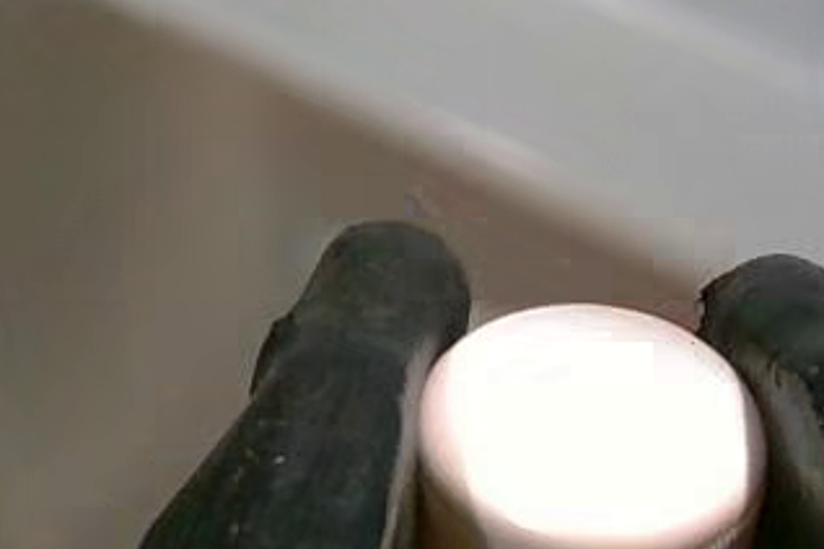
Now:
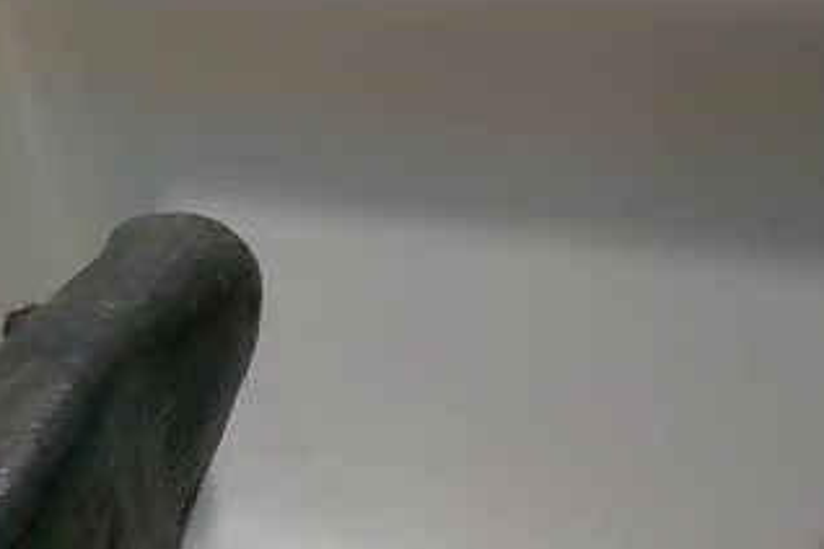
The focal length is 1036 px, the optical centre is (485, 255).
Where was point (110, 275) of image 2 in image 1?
on the gripper
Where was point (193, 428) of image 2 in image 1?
on the gripper
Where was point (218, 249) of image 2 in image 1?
on the gripper
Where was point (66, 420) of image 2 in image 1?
on the gripper
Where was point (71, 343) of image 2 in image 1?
on the gripper
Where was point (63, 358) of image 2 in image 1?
on the gripper
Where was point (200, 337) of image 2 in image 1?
on the gripper
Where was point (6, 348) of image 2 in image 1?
on the gripper
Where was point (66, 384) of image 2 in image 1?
on the gripper
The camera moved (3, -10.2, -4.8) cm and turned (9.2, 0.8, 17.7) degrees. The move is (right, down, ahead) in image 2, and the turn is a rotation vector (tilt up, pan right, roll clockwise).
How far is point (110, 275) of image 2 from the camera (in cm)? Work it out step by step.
Match in image 1: it moves with the camera, so can't triangulate
Estimated depth ≈ 8.4 cm
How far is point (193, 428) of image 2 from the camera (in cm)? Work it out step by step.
Match in image 1: it moves with the camera, so can't triangulate
Estimated depth ≈ 8.6 cm
